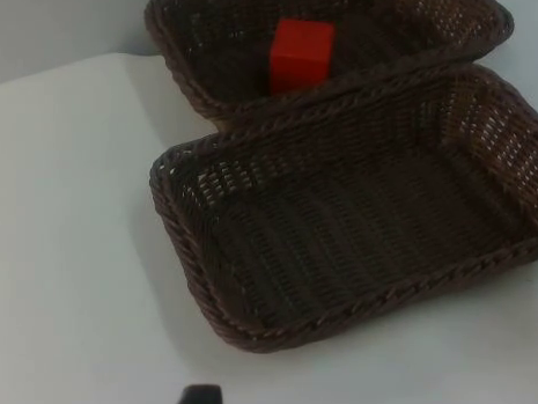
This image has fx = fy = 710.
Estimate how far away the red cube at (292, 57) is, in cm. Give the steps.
True size ≈ 4.9 cm
Opposite edges: (270, 55), (329, 61)
Size in the image = √((329 - 270)² + (61 - 55)²) = 59 px
Depth = focal length · true size / size in the image = 710 · 4.9 / 59 = 59.0 cm
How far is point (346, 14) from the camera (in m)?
0.720
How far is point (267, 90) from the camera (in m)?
0.650
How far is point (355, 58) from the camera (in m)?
0.676
